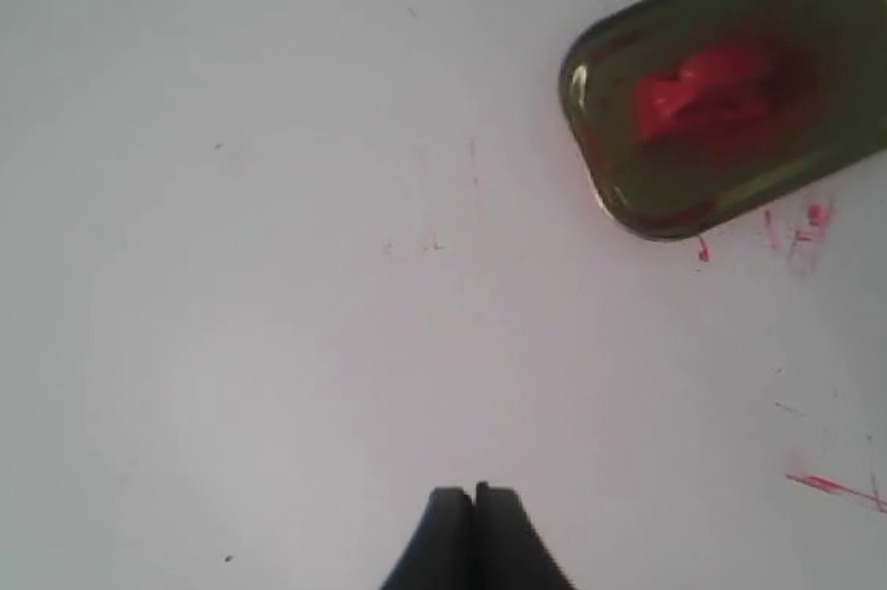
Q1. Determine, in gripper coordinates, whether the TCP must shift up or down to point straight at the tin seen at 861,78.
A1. up

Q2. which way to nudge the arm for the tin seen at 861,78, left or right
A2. right

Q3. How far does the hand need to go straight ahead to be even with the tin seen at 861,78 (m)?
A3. 0.199 m

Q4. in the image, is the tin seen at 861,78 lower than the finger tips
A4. no

